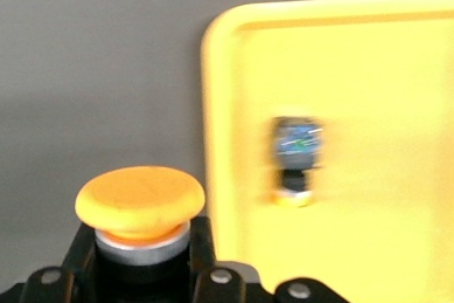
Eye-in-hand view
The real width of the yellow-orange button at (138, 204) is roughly 3.7 cm.
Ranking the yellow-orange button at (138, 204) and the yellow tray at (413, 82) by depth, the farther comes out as the yellow tray.
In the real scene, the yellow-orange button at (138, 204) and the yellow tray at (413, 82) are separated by 35.4 cm, point to point.
